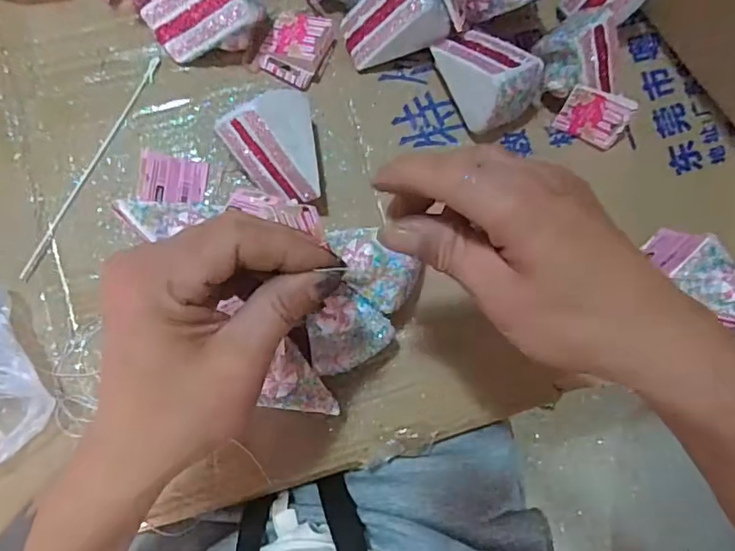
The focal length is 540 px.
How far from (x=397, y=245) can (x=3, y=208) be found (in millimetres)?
370

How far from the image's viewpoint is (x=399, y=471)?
452 mm

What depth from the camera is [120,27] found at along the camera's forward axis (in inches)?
18.43

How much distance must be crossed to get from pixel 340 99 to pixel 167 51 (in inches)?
5.96

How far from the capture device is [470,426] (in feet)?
1.46

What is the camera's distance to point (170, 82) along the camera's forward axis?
0.46 metres

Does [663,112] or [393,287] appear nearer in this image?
[393,287]

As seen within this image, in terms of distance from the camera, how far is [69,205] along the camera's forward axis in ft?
1.46

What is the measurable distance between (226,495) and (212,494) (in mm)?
10

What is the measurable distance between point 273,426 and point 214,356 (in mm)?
236

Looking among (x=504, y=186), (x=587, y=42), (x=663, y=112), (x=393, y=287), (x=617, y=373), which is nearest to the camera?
(x=504, y=186)

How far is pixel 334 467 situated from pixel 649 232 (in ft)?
1.14

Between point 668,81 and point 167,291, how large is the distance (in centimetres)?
50.5

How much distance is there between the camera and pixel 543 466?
1.19 metres

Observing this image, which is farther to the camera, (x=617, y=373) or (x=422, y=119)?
(x=422, y=119)

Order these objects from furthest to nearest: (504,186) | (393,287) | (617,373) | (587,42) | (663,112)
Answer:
1. (663,112)
2. (587,42)
3. (393,287)
4. (617,373)
5. (504,186)

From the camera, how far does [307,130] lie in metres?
0.43

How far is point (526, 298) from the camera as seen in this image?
0.714 feet

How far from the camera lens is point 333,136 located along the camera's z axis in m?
0.47

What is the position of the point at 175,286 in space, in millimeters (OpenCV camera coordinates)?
(-77, 4, 216)

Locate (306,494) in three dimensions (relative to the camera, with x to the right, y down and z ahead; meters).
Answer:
(-0.052, 0.187, 0.459)

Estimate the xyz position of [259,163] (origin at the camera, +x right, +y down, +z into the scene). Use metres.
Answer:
(-0.084, -0.088, 0.421)

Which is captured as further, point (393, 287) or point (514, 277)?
point (393, 287)
